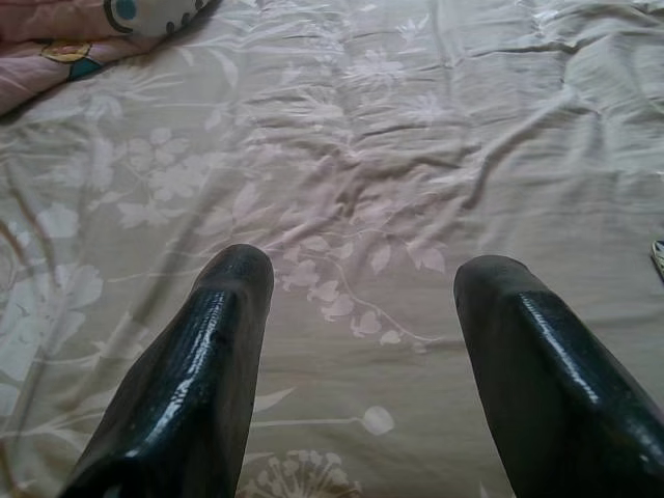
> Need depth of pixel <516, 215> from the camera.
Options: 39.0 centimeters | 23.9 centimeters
39.0 centimeters
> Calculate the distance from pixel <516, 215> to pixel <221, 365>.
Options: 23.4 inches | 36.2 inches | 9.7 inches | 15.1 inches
15.1 inches
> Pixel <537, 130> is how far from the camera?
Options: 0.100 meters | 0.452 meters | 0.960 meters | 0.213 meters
0.452 meters
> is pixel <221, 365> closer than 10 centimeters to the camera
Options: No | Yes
Yes
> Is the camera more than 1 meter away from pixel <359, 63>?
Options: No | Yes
No
